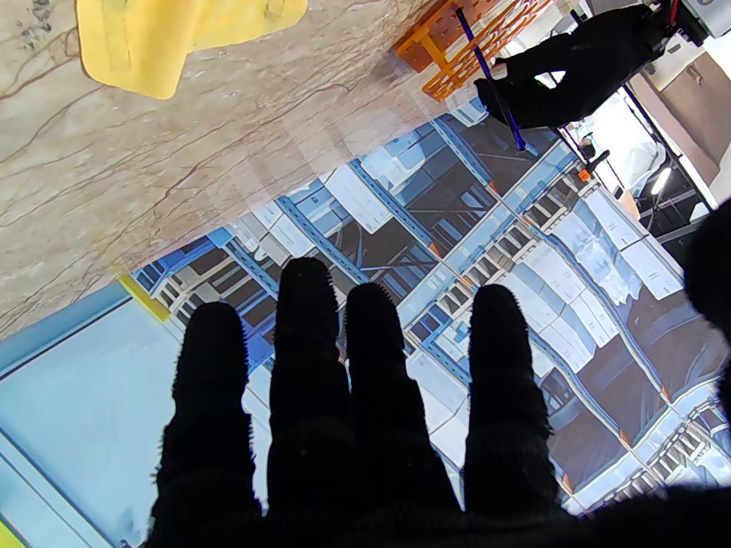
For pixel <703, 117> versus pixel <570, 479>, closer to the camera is pixel <570, 479>.
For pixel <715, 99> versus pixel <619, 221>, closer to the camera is pixel <619, 221>.
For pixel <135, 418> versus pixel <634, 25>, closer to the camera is pixel <634, 25>.
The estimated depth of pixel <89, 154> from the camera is twenty-six centimetres.
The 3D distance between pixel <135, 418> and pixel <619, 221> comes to one hundred two centimetres.
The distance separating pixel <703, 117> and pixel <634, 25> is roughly two hundred thirty-one centimetres.
